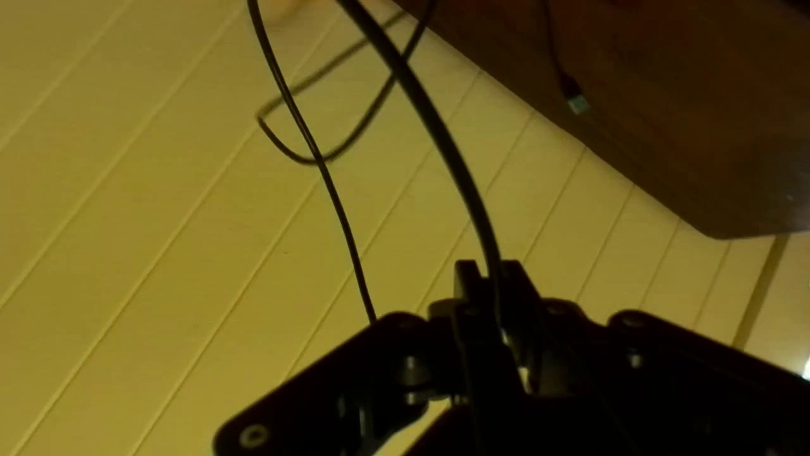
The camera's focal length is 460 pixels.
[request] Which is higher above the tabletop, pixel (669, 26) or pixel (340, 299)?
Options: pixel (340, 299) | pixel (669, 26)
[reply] pixel (340, 299)
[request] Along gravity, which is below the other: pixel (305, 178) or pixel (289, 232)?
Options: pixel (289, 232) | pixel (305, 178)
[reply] pixel (305, 178)
